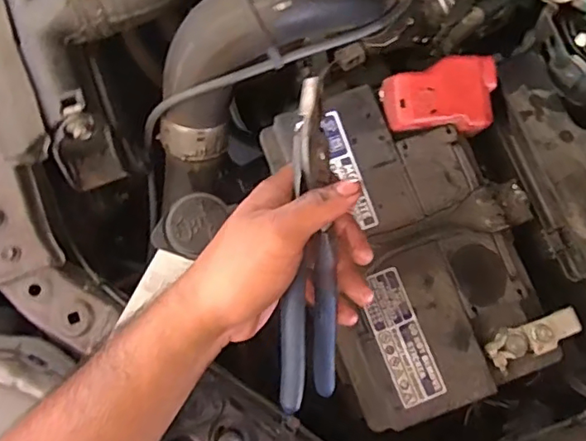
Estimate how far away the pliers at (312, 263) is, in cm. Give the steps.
Opposite edges: (301, 85), (301, 401)
Actual size across the view ~ 20.2 cm
Size in the image = 401 - 85 = 316 px
Focal length ~ 550 px
Distance = focal length * actual size / size in the image = 550 * 20.2 / 316 = 35.2 cm
